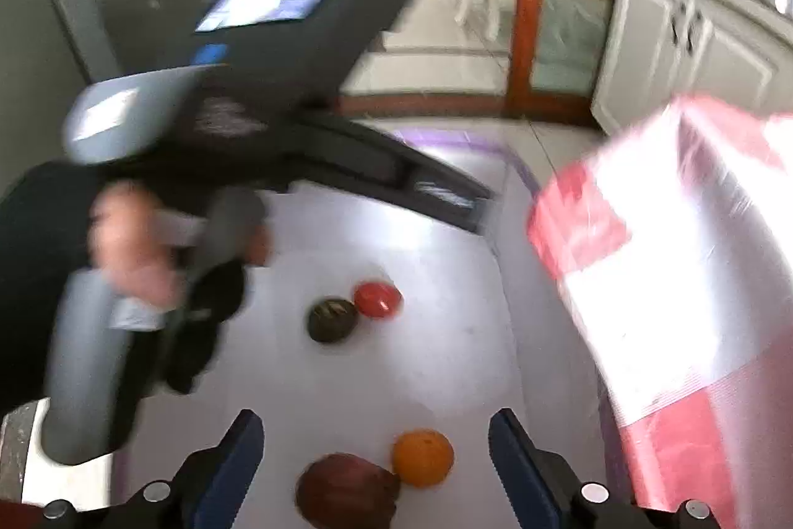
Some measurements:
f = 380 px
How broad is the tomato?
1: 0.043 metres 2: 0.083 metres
1
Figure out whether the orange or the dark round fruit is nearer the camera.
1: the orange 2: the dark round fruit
1
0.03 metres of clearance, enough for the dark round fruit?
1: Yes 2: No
2
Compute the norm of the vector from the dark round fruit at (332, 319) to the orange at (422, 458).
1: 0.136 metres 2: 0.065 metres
1
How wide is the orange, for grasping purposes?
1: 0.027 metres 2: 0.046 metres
2
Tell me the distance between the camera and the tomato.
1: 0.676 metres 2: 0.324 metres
2
